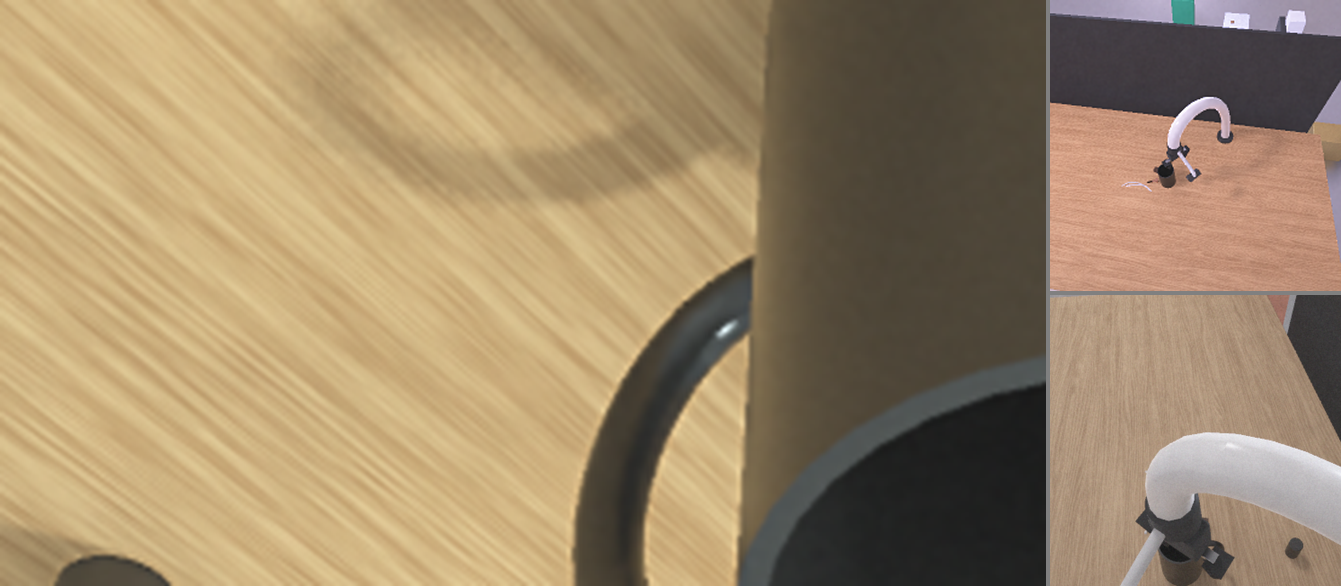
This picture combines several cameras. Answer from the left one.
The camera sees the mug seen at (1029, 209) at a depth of 181 mm.
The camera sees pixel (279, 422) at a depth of 341 mm.
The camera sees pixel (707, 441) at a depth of 331 mm.
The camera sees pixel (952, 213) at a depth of 186 mm.
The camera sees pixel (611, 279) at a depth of 311 mm.
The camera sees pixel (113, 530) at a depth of 365 mm.
